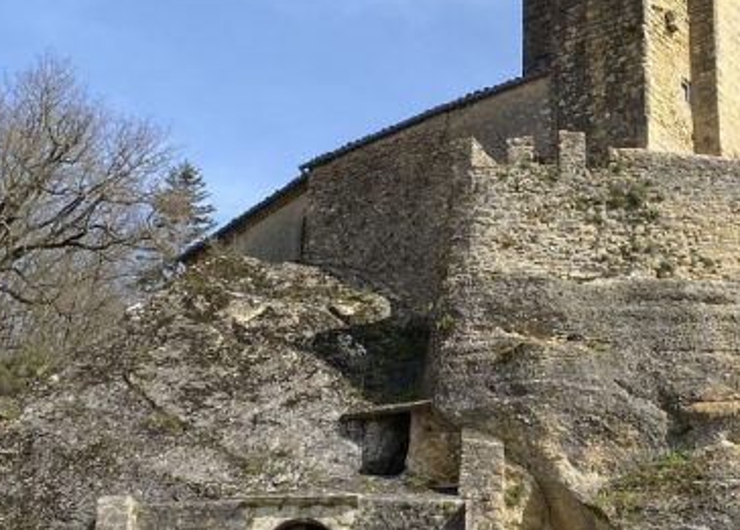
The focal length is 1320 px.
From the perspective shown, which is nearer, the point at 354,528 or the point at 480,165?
the point at 354,528

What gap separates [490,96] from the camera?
30.5m

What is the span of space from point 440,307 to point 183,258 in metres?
14.5

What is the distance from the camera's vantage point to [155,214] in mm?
38392

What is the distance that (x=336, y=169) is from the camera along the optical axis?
32623mm

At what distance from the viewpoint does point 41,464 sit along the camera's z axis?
77.6ft

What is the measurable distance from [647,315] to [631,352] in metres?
0.93

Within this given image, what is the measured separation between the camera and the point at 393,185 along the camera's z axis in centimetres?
3119

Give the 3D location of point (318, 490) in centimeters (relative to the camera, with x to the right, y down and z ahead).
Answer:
(-85, 373, 2174)

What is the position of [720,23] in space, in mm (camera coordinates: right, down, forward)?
(8052, -5550, 30154)

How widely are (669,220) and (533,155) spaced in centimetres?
317

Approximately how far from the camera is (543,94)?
97.2 feet

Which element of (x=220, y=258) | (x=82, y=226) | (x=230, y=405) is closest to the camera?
(x=230, y=405)

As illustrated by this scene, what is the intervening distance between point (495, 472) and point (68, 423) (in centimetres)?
835

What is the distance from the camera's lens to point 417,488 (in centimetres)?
2197

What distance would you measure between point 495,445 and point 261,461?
173 inches

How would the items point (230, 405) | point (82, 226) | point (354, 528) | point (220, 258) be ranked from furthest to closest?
point (82, 226)
point (220, 258)
point (230, 405)
point (354, 528)

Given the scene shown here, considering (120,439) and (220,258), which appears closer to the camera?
(120,439)

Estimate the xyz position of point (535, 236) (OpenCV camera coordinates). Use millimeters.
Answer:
(3195, -548, 25309)

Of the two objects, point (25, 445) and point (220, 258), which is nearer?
point (25, 445)

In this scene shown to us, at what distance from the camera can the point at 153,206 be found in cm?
3746

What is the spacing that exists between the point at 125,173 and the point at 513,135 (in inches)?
482

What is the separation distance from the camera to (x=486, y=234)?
994 inches
